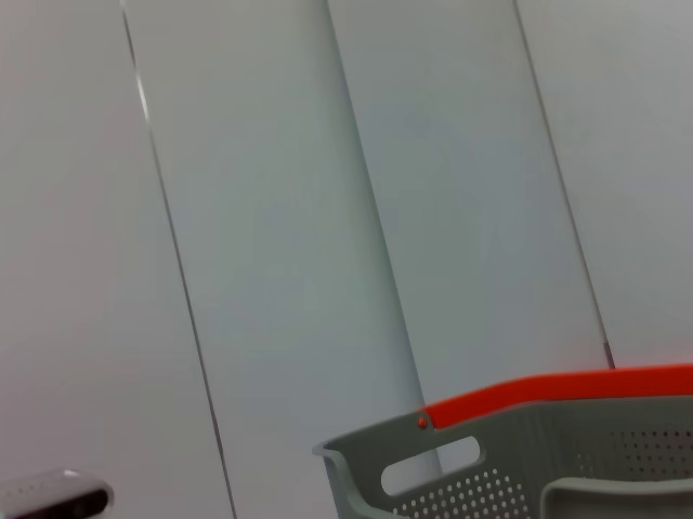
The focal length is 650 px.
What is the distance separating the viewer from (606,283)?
0.58 meters

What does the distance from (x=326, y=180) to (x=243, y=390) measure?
0.32 metres

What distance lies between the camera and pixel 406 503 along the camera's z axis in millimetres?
581

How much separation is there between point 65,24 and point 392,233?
0.50 meters

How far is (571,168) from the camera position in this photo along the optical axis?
59.3 cm

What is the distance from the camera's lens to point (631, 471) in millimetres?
564

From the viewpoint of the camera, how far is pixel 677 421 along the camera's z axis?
1.726ft

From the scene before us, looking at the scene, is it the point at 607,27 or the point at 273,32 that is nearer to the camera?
the point at 607,27

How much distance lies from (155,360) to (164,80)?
0.38 m

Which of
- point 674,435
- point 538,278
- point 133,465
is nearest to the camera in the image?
point 674,435

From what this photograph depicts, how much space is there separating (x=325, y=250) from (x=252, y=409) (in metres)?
0.24

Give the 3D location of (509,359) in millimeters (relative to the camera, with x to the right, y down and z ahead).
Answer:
(169, 107, 714)

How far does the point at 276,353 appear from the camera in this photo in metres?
0.91

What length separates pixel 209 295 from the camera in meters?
0.88

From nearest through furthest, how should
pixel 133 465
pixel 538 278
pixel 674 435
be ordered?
pixel 674 435, pixel 538 278, pixel 133 465

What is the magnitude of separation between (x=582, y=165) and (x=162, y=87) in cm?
57.1

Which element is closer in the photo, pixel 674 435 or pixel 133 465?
pixel 674 435

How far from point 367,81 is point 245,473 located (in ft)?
1.78

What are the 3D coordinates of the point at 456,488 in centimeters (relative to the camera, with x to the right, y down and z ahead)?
(9.4, 20.7, 60.3)

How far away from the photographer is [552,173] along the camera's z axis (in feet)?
2.01

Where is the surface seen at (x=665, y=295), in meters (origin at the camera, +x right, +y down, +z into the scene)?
(0.251, 0.028, 0.534)

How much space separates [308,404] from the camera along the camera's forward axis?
91.5cm

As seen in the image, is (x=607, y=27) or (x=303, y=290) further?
(x=303, y=290)
